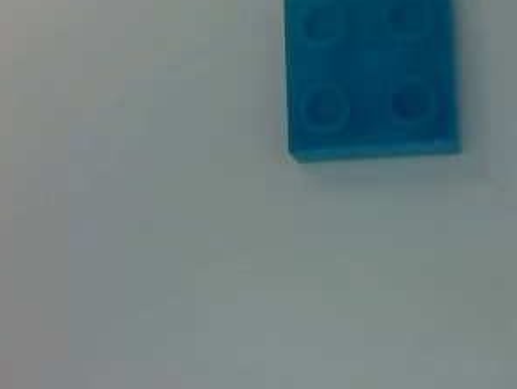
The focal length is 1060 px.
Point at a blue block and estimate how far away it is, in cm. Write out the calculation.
Position in the image: (371, 48)
Endpoints: (286, 75), (453, 66)
Apparent span = sqrt((453 - 286)^2 + (75 - 66)^2) = 167 px
Real span: about 3.0 cm
Distance from the camera = focal length * real span / apparent span = 1060 * 3.0 / 167 = 19.0 cm
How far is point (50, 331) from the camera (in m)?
0.203
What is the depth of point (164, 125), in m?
0.205
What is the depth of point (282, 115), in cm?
20.3
